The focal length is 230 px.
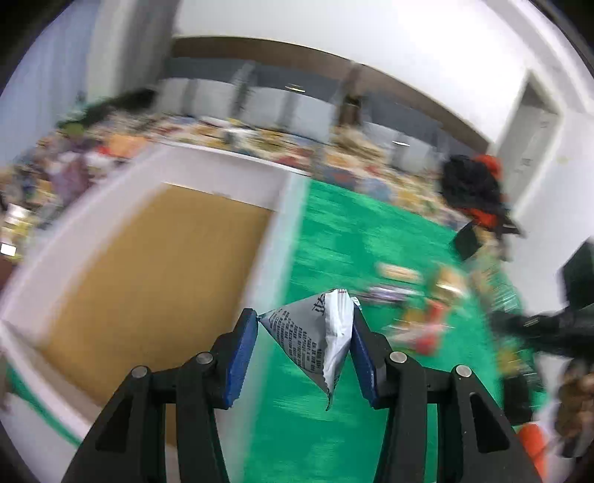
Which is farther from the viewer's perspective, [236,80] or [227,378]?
[236,80]

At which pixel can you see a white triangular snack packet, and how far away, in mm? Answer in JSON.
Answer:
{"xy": [319, 334], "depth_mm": 90}

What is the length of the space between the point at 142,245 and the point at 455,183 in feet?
4.962

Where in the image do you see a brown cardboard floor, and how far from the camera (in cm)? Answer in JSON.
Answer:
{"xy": [148, 282], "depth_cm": 29.2}

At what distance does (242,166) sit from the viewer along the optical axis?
0.412 metres

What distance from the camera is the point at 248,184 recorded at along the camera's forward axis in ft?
1.426

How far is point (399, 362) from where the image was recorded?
2.71 inches

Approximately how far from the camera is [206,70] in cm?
96.9

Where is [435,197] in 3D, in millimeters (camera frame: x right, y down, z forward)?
(818, -344, 1176)

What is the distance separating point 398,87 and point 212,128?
1182 mm

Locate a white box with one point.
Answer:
(274, 237)

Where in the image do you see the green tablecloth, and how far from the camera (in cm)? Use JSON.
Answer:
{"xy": [353, 230], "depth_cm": 51.8}

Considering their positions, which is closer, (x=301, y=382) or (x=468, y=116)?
(x=301, y=382)

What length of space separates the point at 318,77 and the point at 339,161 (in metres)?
0.599

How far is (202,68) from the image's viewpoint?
3.152ft

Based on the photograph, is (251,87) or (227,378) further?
(251,87)

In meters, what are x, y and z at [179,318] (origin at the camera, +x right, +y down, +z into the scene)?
(-0.161, 0.086, 0.269)

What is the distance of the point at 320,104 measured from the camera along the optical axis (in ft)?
3.595

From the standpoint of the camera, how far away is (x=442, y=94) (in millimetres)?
1097

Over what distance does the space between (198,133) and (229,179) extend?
72.8 cm

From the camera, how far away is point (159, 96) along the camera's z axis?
3.240ft
